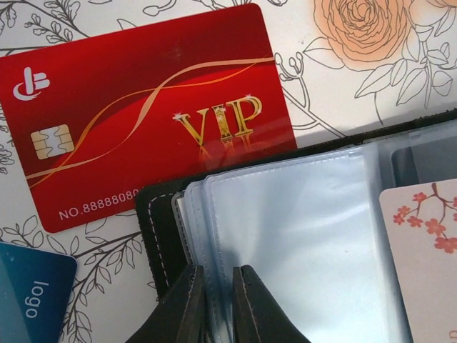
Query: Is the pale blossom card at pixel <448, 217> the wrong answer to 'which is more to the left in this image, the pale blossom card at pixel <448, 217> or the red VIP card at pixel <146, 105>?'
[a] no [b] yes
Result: [b]
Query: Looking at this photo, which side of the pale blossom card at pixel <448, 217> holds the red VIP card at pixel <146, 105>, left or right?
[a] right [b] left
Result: [b]
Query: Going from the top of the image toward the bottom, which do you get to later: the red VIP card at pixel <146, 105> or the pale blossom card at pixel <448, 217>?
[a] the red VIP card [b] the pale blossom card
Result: [b]
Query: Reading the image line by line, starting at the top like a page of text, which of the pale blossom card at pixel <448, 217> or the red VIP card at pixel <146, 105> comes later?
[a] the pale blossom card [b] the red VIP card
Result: [a]
